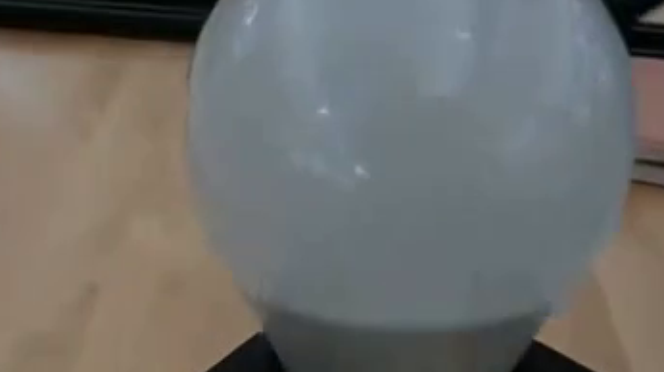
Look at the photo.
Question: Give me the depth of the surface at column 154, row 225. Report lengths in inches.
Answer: approximately 13.8 inches

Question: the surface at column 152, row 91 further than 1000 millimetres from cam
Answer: no

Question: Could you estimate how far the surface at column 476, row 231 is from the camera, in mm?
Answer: approximately 64 millimetres

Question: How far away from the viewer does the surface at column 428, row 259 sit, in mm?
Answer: approximately 64 millimetres

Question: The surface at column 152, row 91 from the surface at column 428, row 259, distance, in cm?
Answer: approximately 42.3 centimetres

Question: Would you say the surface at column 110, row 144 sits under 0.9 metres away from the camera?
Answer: yes

